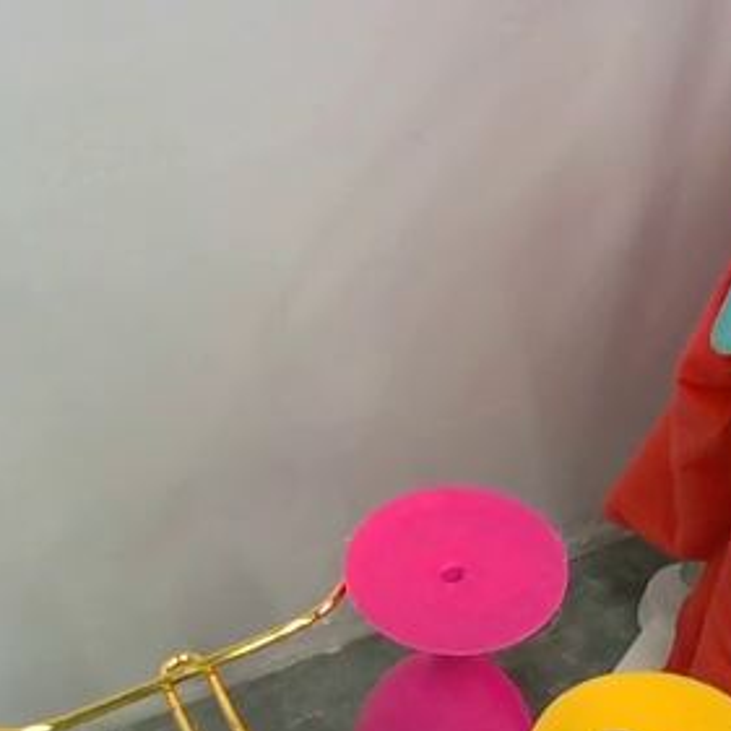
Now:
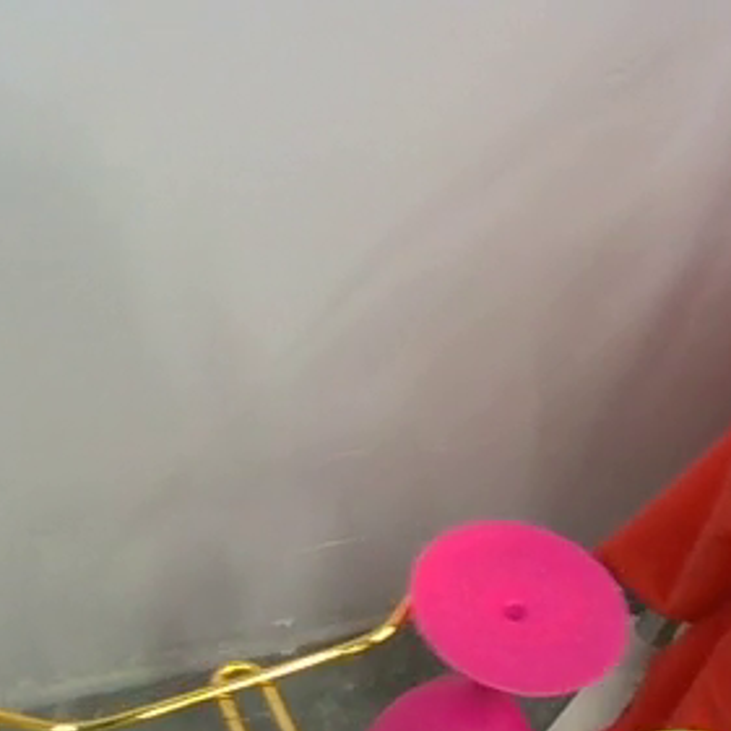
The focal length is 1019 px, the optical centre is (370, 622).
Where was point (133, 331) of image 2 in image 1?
[92, 367]
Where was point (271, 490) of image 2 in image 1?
[271, 495]
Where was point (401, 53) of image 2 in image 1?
[277, 52]
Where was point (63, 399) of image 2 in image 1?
[44, 442]
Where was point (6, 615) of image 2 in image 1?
[48, 652]
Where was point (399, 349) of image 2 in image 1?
[361, 338]
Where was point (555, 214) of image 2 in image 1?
[486, 174]
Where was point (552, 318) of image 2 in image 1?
[515, 278]
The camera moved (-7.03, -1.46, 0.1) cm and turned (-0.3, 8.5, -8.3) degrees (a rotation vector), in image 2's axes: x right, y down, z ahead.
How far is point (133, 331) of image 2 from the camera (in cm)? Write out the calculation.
Same point in image 1: (92, 367)
Lens distortion: small
Corrected for the turn = (92, 367) rotated by (0.3, -8.5, 8.3) degrees = (-35, 297)
Parallax in x = -35 − 133 = -168 px
Pixels from centre = -35 − 370 = -405 px
Depth = (focal length × move right − pixels from centre × move ahead) ÷ parallax = (1019 × (-7.03) − (-405) × 0.1) ÷ (-168) = (-7163.57 − (-40.5)) ÷ (-168) = -7123.07 ÷ (-168) = 42.4 cm
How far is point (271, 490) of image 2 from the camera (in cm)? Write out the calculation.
Same point in image 1: (271, 495)
Lens distortion: small
Corrected for the turn = (271, 495) rotated by (0.3, -8.5, 8.3) degrees = (136, 462)
Parallax in x = 136 − 271 = -135 px
Pixels from centre = 136 − 370 = -234 px
Depth = (focal length × move right − pixels from centre × move ahead) ÷ parallax = (1019 × (-7.03) − (-234) × 0.1) ÷ (-135) = (-7163.57 − (-23.4)) ÷ (-135) = -7140.17 ÷ (-135) = 52.9 cm
